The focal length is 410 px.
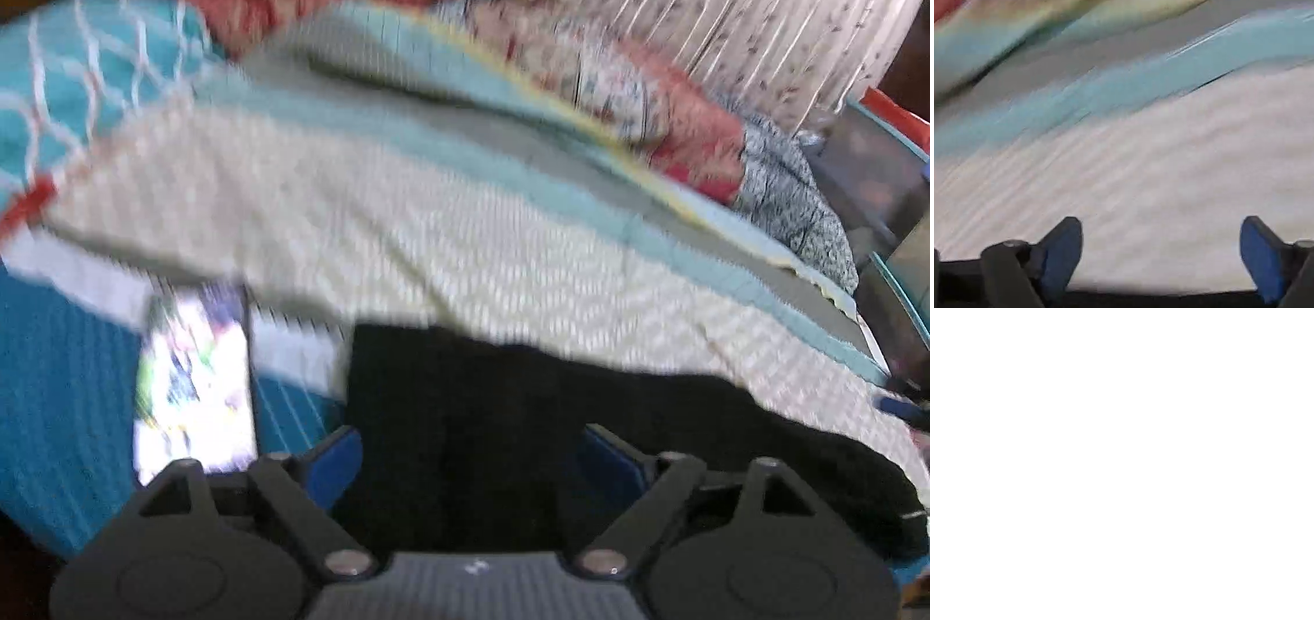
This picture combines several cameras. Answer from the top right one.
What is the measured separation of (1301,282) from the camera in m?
0.07

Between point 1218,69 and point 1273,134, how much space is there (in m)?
0.11

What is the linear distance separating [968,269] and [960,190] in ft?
1.44

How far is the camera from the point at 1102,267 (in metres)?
0.29

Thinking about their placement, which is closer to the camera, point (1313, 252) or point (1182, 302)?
point (1313, 252)

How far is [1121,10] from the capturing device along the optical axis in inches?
22.29

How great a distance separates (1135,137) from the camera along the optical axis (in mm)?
377

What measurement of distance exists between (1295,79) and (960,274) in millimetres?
293

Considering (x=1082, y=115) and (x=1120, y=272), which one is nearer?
(x=1120, y=272)

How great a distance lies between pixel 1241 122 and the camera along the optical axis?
0.31 meters

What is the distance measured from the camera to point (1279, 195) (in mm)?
246

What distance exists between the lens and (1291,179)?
24.9 centimetres

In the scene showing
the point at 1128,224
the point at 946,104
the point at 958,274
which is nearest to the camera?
the point at 958,274

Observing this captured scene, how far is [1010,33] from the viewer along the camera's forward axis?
2.225ft

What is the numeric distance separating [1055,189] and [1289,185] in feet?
0.74

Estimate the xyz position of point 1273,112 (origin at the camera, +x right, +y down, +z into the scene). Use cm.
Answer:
(11.1, -3.0, 29.4)

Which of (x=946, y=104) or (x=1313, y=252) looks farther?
(x=946, y=104)

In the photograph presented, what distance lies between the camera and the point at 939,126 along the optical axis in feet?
2.25

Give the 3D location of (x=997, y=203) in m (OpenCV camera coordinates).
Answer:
(-0.138, 0.054, 0.434)

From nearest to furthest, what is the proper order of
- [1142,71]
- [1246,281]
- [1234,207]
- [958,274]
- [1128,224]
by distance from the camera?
[958,274]
[1246,281]
[1234,207]
[1128,224]
[1142,71]

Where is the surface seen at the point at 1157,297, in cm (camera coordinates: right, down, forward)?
(1.9, 9.0, 24.7)

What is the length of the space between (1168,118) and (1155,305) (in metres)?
0.17

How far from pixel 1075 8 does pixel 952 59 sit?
1.023 feet
